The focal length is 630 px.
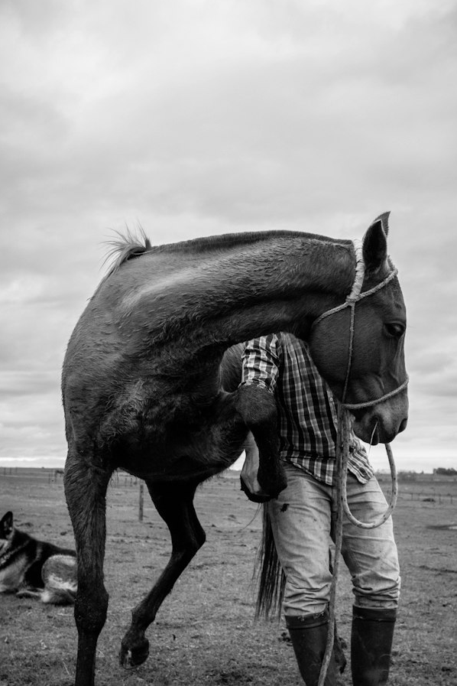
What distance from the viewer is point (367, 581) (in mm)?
4197

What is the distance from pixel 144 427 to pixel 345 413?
3.96ft

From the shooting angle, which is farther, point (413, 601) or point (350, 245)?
point (413, 601)

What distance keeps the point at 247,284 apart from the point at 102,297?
39.9 inches

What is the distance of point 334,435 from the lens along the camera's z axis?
4.29 meters

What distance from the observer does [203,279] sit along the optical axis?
3629 mm

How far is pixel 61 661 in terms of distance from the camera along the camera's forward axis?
5.34 metres

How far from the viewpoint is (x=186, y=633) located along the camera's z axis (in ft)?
21.1

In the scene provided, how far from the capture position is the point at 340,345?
3.56 meters

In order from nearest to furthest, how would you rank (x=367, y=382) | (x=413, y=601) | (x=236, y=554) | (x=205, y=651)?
(x=367, y=382)
(x=205, y=651)
(x=413, y=601)
(x=236, y=554)

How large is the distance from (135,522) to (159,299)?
19.5 metres

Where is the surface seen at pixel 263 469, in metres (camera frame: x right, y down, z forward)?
(0.21, 0.78, 3.79)

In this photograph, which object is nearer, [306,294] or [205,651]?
[306,294]

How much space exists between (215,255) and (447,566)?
491 inches

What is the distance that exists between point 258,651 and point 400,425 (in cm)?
339

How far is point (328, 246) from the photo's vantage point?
3693 millimetres

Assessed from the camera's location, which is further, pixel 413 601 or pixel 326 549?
pixel 413 601

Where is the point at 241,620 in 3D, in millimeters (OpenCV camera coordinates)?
(148, 3236, 7123)

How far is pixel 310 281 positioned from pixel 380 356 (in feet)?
1.91

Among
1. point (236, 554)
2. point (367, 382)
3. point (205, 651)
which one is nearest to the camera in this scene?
point (367, 382)

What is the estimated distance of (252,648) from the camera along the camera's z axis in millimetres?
5918

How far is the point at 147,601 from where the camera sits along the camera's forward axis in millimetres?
4809

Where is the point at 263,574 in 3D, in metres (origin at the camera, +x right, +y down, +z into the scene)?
(0.29, 1.91, 5.06)
